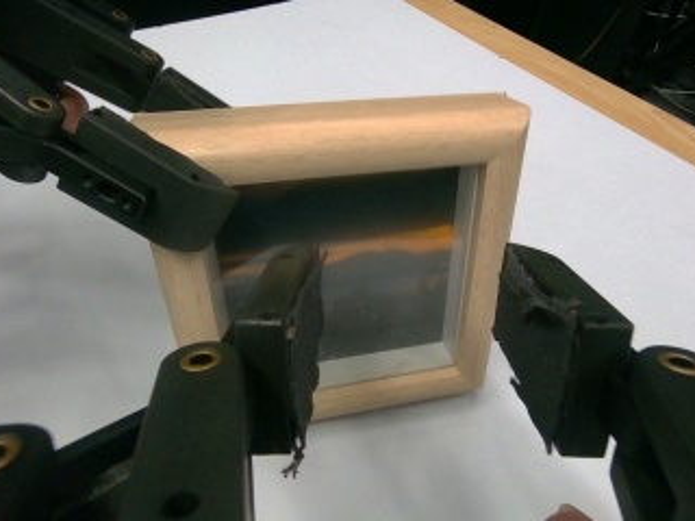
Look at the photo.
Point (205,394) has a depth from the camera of 6.2 centimetres.
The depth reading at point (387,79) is 39.8 centimetres.
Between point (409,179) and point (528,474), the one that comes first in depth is point (409,179).
